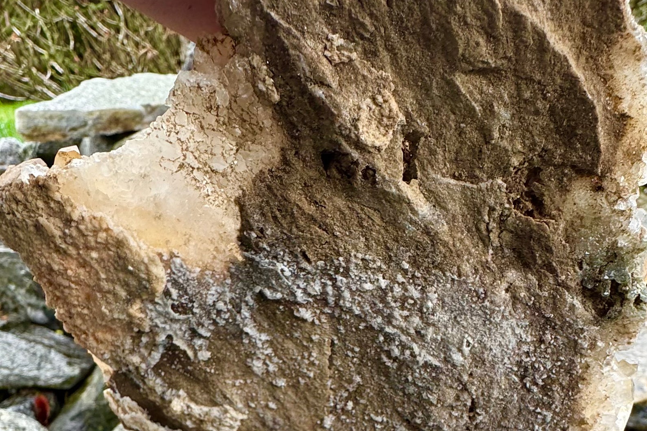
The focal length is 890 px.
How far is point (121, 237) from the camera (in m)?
0.544
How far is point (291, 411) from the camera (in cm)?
60.5
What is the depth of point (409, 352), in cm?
59.8
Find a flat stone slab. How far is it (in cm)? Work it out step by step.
Location: (98, 107)
Edge pixels: (15, 126), (172, 87)
Size in the image = sqrt((172 - 15)^2 + (126 - 87)^2) = 162 px
Actual size: about 32.0 cm
Distance from the camera = focal length * actual size / size in the image = 890 * 32.0 / 162 = 175.8 cm
